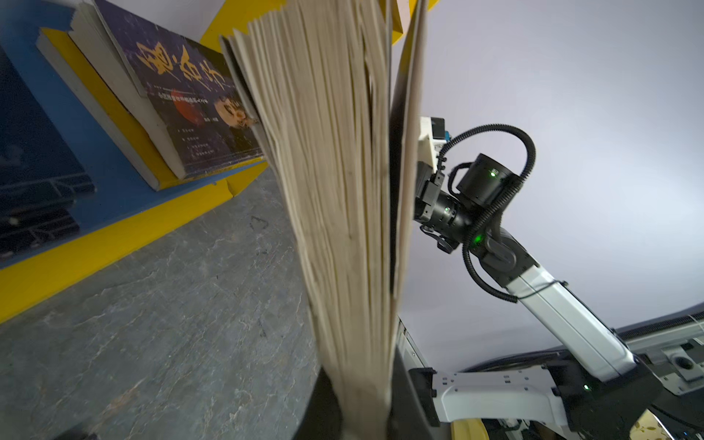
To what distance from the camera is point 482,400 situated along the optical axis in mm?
411

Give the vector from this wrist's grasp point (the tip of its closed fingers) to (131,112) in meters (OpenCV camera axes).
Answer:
(-0.207, -0.141, 0.133)

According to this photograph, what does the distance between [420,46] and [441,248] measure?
0.369 meters

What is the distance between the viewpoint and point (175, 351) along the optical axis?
30.2cm

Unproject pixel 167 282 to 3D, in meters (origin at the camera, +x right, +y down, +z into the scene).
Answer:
(-0.253, 0.083, 0.331)

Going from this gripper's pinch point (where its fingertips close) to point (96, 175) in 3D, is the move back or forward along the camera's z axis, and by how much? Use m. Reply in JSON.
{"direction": "forward", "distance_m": 0.106}

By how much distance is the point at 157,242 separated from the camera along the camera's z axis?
34.3 centimetres

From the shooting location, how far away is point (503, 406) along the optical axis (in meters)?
0.401

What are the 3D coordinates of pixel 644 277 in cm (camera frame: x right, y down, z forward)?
(72.4, 14.1, 61.8)

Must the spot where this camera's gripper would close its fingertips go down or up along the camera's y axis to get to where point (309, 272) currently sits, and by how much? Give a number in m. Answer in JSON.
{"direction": "up", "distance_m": 0.037}

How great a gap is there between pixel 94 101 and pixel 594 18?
84.3 centimetres

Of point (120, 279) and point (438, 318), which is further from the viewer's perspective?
point (438, 318)

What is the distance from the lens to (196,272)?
0.366m

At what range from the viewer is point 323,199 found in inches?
2.48

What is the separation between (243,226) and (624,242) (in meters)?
0.894

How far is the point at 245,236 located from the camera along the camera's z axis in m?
0.470

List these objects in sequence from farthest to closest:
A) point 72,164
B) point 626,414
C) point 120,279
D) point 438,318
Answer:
point 438,318
point 626,414
point 120,279
point 72,164

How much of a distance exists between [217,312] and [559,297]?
0.489 m

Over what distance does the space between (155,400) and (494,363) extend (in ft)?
2.711

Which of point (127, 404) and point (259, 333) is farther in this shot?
point (259, 333)

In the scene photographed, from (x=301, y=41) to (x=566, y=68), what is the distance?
74.1 centimetres

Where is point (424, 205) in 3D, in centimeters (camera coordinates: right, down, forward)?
(8.9, -1.4, 32.4)

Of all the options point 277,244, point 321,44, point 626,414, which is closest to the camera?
point 321,44

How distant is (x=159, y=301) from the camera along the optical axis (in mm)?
313

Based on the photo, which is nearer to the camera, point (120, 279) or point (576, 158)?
point (120, 279)

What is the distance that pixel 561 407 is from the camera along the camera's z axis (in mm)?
366

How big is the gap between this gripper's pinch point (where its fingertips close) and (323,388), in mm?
27
